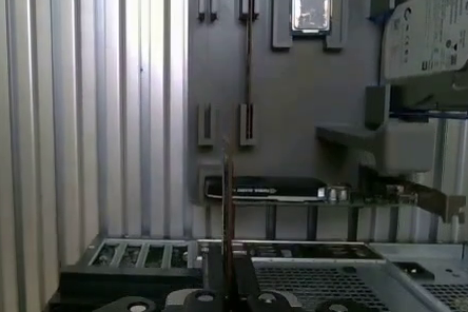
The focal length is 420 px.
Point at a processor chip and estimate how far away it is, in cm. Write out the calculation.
Position in the image: (312, 6)
Edge pixels: (292, 13), (330, 13)
Apparent size = 330 − 292 = 38 px
Physical size ≈ 3.3 cm
Depth = focal length × physical size / apparent size = 420 × 3.3 / 38 = 36.5 cm
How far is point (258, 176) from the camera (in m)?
0.38
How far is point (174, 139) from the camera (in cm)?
38.0
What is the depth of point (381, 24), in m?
0.36
